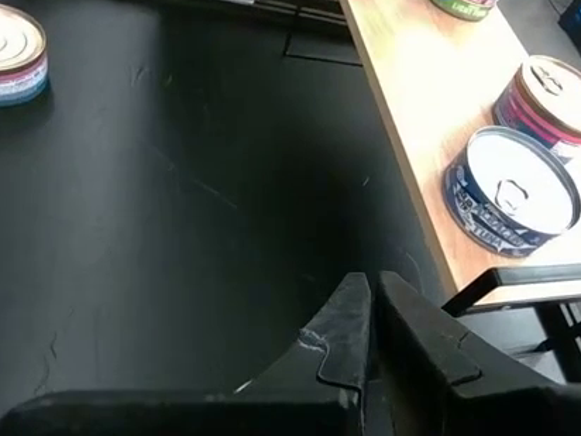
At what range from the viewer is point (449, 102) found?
14.11 inches

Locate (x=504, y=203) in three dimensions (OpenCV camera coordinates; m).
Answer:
(0.127, -0.008, 0.260)

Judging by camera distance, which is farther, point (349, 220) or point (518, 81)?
point (349, 220)

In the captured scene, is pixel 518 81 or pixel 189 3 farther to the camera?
pixel 189 3

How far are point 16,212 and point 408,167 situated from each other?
0.982ft

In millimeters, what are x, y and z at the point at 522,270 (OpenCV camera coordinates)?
(126, 28, 236)

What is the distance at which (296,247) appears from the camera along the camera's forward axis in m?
0.42

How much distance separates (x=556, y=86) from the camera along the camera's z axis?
0.34 metres

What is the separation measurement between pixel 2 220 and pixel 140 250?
10.1 centimetres

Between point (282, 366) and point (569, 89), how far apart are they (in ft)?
1.22

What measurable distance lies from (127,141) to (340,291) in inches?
15.29

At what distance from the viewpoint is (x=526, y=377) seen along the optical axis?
0.06 meters

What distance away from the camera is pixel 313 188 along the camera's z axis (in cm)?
46.6

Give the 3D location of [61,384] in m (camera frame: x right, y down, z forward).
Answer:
(-0.149, 0.109, 0.314)

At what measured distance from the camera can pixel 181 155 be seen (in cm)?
44.4

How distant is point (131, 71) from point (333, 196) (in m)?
0.24

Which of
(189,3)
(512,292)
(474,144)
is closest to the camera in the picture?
(512,292)

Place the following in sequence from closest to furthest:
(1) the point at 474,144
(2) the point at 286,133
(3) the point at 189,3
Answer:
(1) the point at 474,144
(2) the point at 286,133
(3) the point at 189,3

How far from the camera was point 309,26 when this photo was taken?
0.62m

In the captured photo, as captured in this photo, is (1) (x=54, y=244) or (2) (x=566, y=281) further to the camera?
(1) (x=54, y=244)

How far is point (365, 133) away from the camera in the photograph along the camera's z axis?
0.54m

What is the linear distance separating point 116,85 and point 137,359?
0.28m

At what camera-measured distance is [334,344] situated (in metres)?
0.07
